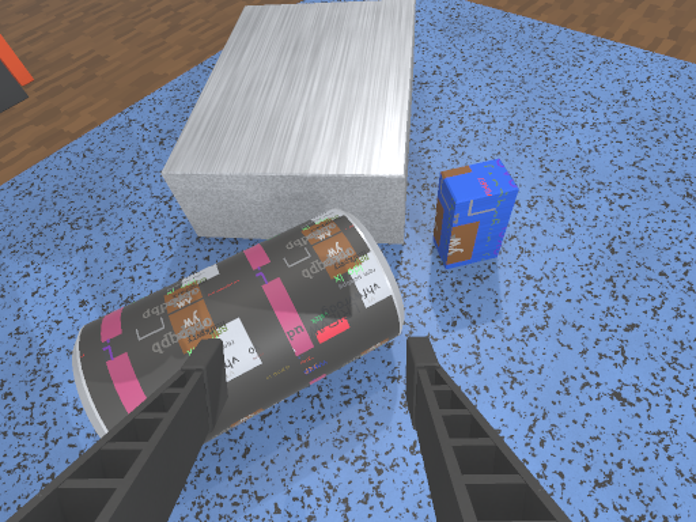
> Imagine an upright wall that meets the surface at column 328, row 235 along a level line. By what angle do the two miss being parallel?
84°.
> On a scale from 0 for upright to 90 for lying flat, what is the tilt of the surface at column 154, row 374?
61°.
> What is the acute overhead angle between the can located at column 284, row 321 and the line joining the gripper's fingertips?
28°.
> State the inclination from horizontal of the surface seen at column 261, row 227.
90°.
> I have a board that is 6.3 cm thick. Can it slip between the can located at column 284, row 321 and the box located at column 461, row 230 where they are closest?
No.
